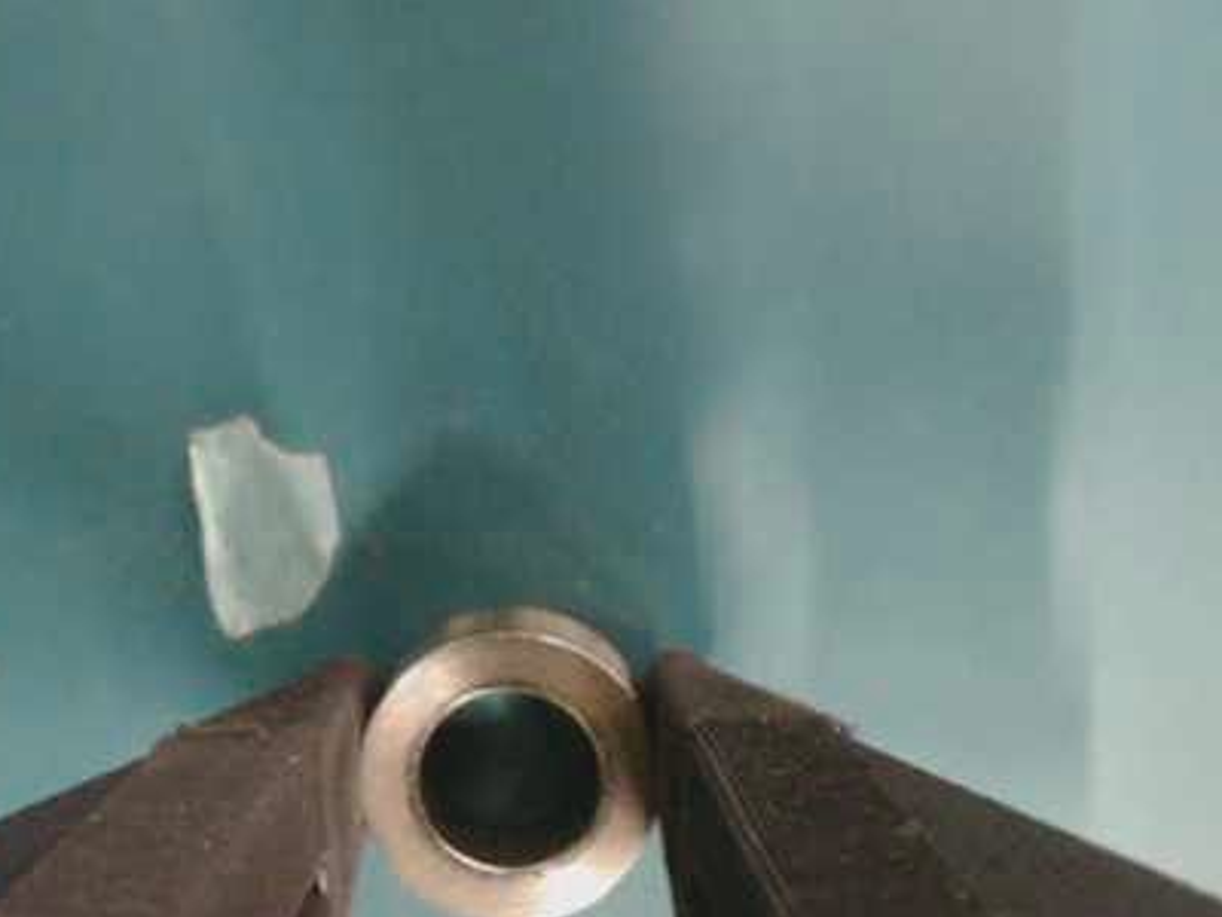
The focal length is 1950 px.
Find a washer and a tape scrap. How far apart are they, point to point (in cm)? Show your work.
Washer: pixel (508, 768), depth ≈ 17.6 cm
Tape scrap: pixel (264, 524), depth ≈ 16.7 cm
Offset across the image ≈ 3.0 cm
Depth offset = 17.6 − 16.7 = 0.9 cm
Total distance = √(offset across the image² + depth offset²) = √(3.0² + 0.9²) = 3.1 cm
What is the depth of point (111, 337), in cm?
16.3
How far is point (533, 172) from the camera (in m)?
0.161
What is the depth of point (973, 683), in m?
0.172
